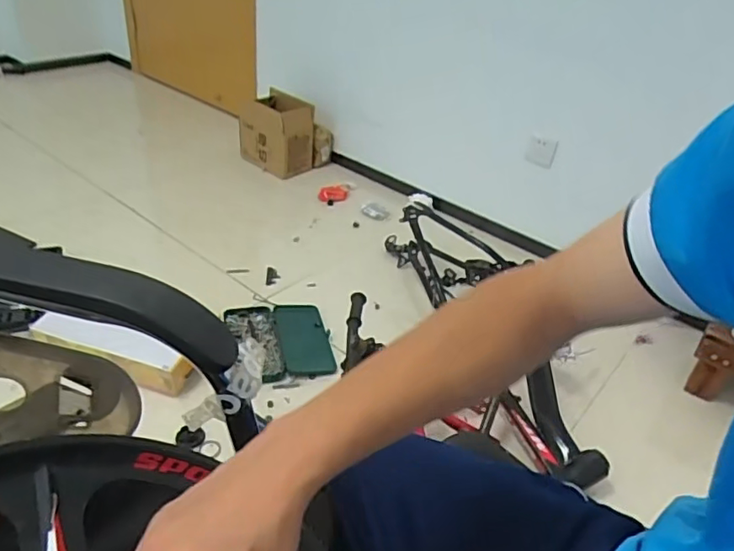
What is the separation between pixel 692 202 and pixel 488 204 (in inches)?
63.29

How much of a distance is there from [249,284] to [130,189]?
0.636 m

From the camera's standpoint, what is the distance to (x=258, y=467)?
0.325 metres

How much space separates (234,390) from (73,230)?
1.416 m

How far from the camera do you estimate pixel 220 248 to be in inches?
64.45

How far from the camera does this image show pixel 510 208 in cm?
185.7

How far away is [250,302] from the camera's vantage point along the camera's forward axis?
1466 millimetres

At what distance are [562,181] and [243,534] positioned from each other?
65.97 inches

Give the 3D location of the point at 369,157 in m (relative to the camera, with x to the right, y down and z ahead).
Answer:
(0.008, -0.456, 2.167)

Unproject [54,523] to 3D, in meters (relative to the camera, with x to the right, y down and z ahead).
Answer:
(-0.210, 0.167, 0.375)

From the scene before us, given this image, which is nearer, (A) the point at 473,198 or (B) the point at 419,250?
(B) the point at 419,250

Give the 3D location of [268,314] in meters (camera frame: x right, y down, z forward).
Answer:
(-0.251, 0.099, 1.417)

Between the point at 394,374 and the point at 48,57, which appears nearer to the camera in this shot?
the point at 394,374

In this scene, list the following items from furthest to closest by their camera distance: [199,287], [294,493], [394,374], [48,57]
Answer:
[48,57] → [199,287] → [394,374] → [294,493]

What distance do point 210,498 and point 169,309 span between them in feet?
0.583

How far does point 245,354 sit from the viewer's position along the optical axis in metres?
0.495

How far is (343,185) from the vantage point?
6.649 ft

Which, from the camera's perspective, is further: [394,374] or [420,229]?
[420,229]

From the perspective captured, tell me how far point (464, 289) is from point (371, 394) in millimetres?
1269

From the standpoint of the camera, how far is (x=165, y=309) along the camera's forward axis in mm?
440

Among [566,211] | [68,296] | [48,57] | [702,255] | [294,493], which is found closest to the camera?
[702,255]

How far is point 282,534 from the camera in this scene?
1.002 feet

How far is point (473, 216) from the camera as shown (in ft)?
6.283
